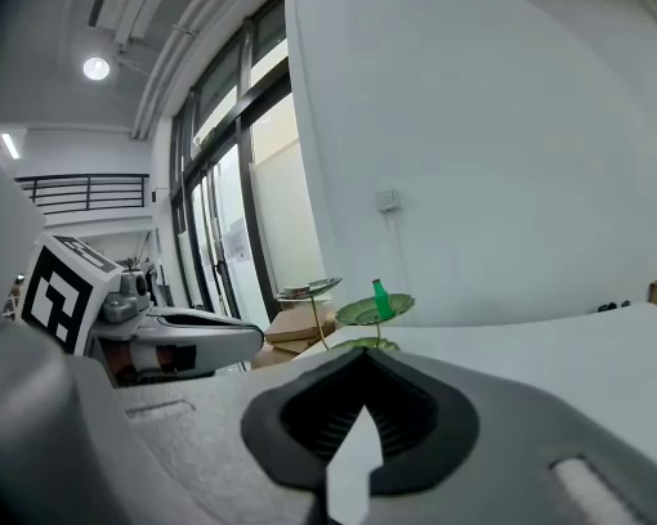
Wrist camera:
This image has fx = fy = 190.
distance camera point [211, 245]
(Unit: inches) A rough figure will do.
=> 89 in
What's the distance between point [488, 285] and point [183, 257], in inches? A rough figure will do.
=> 166 in
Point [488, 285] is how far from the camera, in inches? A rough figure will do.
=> 22 in
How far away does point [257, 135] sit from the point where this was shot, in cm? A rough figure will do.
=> 164 cm
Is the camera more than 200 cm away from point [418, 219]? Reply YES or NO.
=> NO
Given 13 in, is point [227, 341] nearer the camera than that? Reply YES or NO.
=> YES
